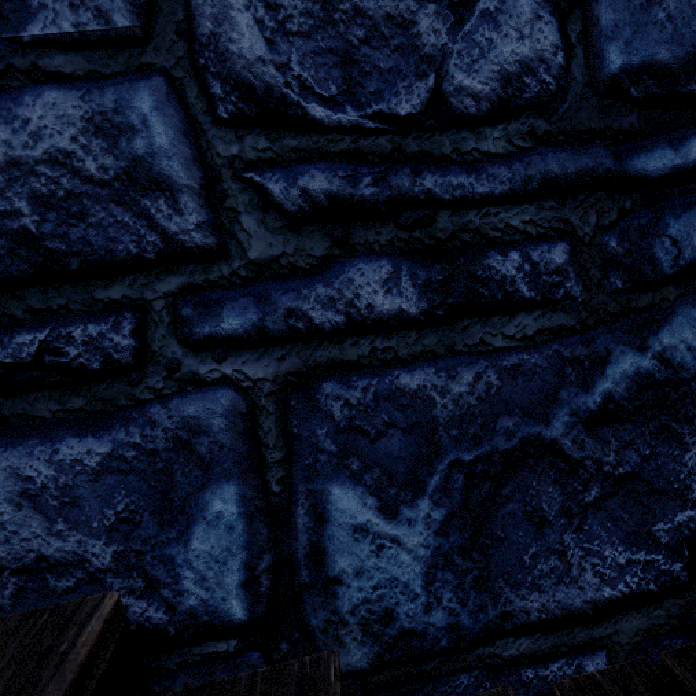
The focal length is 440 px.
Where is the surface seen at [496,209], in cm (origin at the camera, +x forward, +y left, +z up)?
(93, -33, 31)

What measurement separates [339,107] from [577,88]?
20.8 inches

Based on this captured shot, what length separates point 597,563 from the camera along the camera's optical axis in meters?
1.15

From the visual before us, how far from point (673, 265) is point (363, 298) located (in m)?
0.76

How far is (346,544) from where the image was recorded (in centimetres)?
108

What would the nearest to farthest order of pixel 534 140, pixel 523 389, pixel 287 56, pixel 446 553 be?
pixel 287 56, pixel 534 140, pixel 523 389, pixel 446 553

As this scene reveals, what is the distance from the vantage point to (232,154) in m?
0.88

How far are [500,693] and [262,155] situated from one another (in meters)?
1.20

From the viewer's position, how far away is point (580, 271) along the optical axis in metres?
0.98

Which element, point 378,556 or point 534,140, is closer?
point 534,140

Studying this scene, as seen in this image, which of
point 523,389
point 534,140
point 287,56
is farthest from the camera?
point 523,389

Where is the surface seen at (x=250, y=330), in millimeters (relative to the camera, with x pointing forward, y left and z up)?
(956, 204, 42)

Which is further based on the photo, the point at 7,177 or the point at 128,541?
the point at 128,541

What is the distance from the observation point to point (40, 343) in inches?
36.7

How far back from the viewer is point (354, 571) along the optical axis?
1.10 meters

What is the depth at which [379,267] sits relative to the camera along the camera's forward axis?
945 millimetres

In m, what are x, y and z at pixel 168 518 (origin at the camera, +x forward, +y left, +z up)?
(1.04, 0.39, -0.37)

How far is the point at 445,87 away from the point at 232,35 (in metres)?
0.44

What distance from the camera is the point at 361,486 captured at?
1.05 m

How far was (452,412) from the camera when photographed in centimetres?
103

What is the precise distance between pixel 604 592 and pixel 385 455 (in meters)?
0.73

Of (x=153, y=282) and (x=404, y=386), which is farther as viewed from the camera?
(x=404, y=386)

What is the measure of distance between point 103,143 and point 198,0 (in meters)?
0.33
